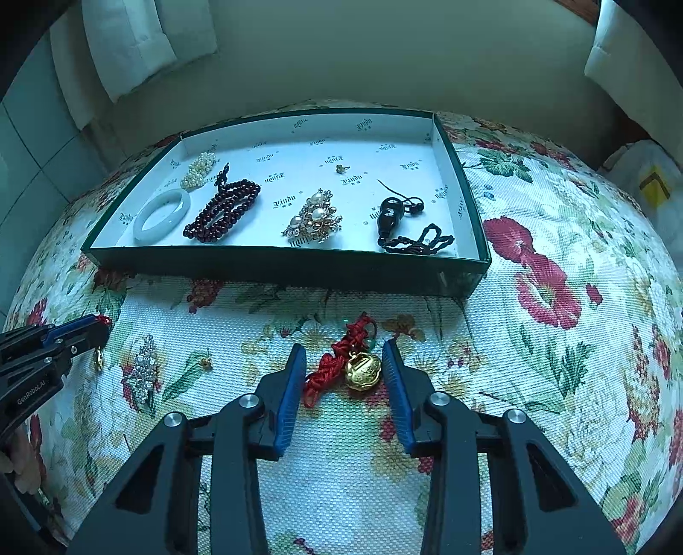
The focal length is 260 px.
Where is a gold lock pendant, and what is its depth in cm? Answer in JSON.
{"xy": [362, 371], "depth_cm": 11.7}
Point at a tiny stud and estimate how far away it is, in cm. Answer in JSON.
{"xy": [342, 168], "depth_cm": 21.5}
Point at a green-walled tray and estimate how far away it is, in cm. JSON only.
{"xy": [278, 266], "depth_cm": 13.7}
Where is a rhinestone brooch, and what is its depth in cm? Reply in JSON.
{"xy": [145, 372], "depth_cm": 12.4}
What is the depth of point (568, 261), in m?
0.152
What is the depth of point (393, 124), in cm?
24.1
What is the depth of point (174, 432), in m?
0.054
